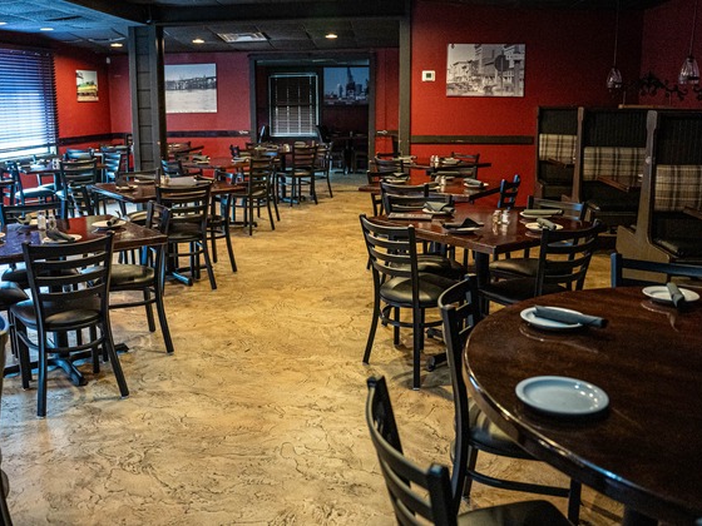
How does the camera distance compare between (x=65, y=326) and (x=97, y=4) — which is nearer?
(x=65, y=326)

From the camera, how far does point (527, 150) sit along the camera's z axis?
30.4 feet

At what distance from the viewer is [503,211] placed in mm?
4126

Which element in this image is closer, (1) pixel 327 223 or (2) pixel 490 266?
(2) pixel 490 266

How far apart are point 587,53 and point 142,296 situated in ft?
21.3

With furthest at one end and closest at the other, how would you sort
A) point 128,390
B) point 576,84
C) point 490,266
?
point 576,84 → point 490,266 → point 128,390

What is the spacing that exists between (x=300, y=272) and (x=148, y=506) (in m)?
3.61

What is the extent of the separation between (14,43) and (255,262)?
6.19 m

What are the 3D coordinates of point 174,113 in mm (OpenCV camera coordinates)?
(-3427, -2917, 13487)

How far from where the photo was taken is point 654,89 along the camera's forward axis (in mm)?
8337

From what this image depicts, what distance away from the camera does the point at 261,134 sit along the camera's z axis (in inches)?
554

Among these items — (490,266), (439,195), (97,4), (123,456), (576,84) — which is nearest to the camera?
(123,456)

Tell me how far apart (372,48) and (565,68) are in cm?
502

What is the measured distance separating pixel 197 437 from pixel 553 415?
77.0 inches

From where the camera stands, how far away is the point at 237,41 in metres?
12.1

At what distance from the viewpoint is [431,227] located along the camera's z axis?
386 cm

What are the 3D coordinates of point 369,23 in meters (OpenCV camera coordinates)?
(0.25, -3.36, 9.91)

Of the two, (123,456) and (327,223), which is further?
(327,223)

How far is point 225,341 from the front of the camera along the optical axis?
14.1ft

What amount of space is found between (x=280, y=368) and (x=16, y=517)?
166 cm

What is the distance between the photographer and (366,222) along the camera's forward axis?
370cm

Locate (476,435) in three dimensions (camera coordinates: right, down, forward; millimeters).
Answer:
(383, 527, 2190)

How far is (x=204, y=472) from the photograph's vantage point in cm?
276
